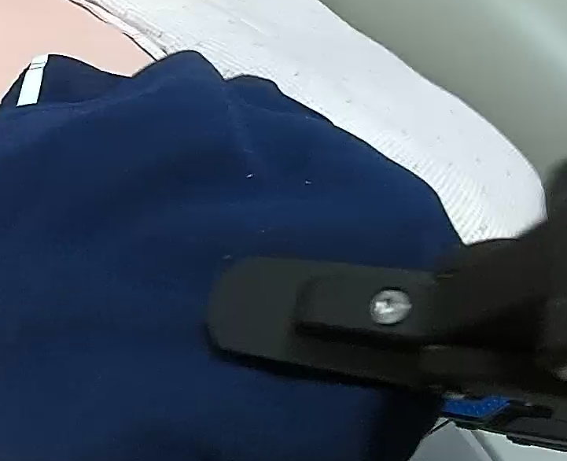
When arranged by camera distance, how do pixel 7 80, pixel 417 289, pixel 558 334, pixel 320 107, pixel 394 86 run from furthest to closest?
pixel 394 86 > pixel 320 107 > pixel 7 80 > pixel 417 289 > pixel 558 334

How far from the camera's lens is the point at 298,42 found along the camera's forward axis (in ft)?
1.889

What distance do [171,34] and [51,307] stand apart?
0.440 meters

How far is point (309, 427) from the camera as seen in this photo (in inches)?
3.46

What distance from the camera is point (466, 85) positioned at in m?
0.713

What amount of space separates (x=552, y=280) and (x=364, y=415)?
2.00 inches

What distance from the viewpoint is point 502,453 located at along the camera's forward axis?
1.931 ft

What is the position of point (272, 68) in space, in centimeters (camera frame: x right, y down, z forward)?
(-0.9, -16.5, 46.8)

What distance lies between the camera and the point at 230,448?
85mm

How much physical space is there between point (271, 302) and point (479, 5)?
77.6cm

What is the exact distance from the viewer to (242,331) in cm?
9.4

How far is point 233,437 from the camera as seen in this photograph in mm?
86

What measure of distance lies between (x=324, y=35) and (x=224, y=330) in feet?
2.077

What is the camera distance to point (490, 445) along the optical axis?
598 millimetres

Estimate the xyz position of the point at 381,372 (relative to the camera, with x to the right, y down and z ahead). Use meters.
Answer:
(0.017, 0.024, 0.080)

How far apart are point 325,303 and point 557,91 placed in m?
0.738

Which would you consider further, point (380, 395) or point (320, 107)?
point (320, 107)

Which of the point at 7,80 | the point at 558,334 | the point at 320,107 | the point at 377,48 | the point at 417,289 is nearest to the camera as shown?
the point at 558,334

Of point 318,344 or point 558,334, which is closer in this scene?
point 558,334

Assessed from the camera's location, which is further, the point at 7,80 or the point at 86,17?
the point at 86,17

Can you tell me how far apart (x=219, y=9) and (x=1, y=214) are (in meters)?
0.506

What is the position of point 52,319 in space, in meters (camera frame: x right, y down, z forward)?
(-0.057, 0.021, 0.108)

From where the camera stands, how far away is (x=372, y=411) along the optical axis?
90mm
